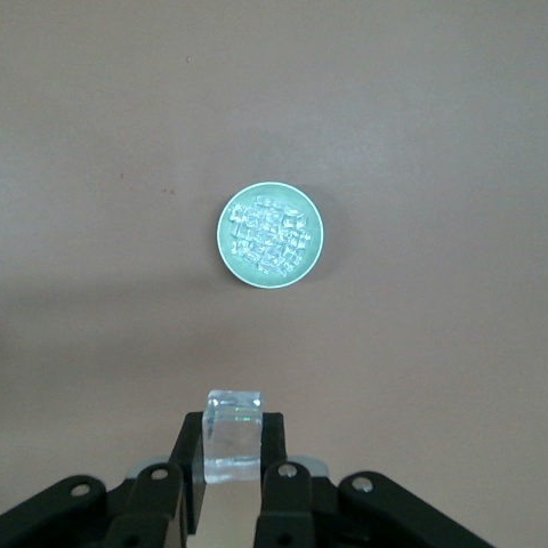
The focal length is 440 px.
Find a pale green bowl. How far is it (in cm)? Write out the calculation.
Pixel: (279, 191)
Edge pixels: (270, 182), (270, 288)
Apparent span = 288 − 182 = 106 px
Actual span ≈ 13.7 cm
Distance from the camera = focal length × actual span ÷ apparent span = 440 × 13.7 ÷ 106 = 56.9 cm
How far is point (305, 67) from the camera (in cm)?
57.3
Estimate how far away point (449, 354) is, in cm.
63.7
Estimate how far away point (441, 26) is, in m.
0.565
